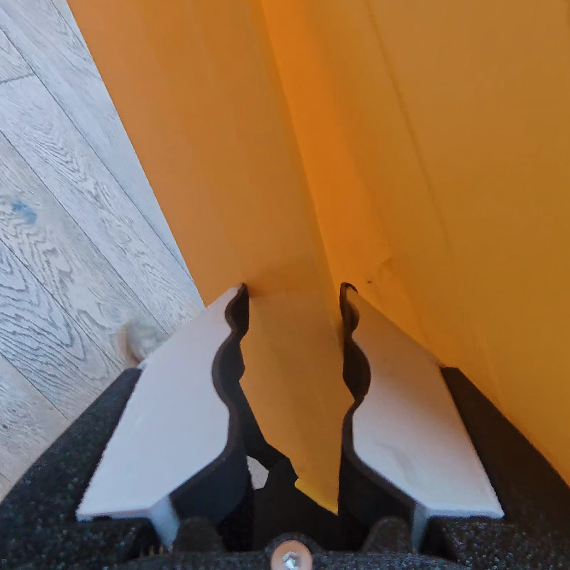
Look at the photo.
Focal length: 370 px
Which of the two, point (x=410, y=64) or point (x=50, y=280), is further from the camera?
Point (x=50, y=280), I'd say.
Distance of point (x=275, y=69) from the lens?
Close to 10.9 cm.
Guess how far point (x=369, y=325) is from the lens.
It's roughly 10.9 cm from the lens.
Is the separation between point (x=191, y=510) and the camera under 3 cm? True or false?
False
Checking: how far is point (x=191, y=510) from point (x=50, y=280)?
109.6 cm or so.
how much deeper in the frame is point (x=134, y=362) than point (x=61, y=507)
It's 99.2 cm farther away.
Any idea how far point (x=369, y=325) is from point (x=410, y=64)?
6.4 cm
Taking depth into account, what's the distance between point (x=61, y=507) and point (x=275, y=69)?
About 11.3 cm apart.
